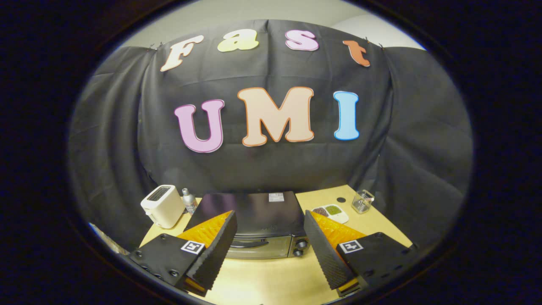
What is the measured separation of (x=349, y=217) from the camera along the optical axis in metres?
0.538

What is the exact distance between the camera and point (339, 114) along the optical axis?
2.166ft

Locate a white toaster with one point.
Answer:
(162, 206)

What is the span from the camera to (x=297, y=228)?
0.308 metres

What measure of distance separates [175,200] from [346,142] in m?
0.975

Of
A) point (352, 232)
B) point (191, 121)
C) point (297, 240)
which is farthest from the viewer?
point (191, 121)

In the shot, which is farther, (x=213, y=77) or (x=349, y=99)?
(x=349, y=99)

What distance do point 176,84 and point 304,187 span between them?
1033 mm

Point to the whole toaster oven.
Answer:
(254, 224)

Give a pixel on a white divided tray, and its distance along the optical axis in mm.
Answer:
(333, 213), 568 mm

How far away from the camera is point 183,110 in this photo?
0.590 metres

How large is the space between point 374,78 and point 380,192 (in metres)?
0.990

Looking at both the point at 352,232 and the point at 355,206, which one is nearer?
the point at 352,232

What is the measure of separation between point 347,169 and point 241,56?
96.4 cm

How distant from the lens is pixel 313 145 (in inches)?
27.94

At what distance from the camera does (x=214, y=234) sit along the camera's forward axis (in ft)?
0.292

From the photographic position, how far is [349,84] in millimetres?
598

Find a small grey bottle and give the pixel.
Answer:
(188, 199)

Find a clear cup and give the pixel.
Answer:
(363, 201)

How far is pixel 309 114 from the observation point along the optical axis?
2.123ft

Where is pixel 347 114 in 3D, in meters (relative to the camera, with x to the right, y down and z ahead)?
(0.407, -0.278, 0.660)

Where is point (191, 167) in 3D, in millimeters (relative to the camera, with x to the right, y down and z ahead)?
(-484, 63, 705)

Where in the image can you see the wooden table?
[271, 279]
